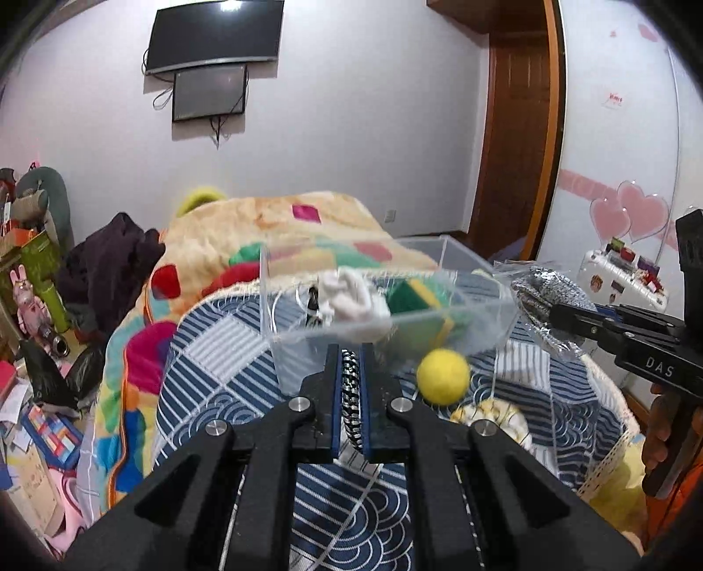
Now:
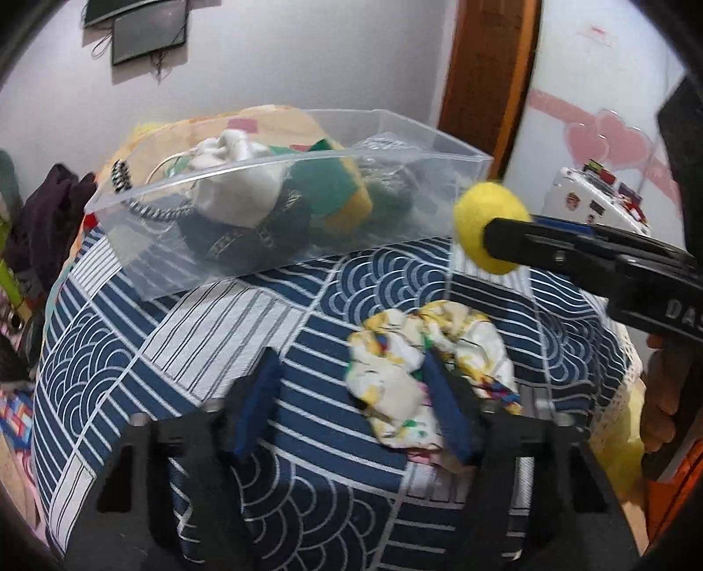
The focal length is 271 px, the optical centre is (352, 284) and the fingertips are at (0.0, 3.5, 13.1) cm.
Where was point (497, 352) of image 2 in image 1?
[524, 430]
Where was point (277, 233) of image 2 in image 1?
[386, 352]
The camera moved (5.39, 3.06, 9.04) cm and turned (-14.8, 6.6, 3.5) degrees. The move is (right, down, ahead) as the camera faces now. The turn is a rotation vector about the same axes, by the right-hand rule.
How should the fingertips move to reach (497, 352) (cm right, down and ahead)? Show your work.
In image 1: (524, 430)
Lens distortion: too large to triangulate
Depth ≈ 11.3 cm
Right of the camera ≈ 6.9 cm
Down from the camera ≈ 3.3 cm
From the fingertips = (right, down, depth) - fingertips = (6.9, 3.3, 11.3) - (0.0, 3.5, 13.1) = (6.9, -0.2, -1.8) cm
If I closed now, would that point be between the fingertips? no
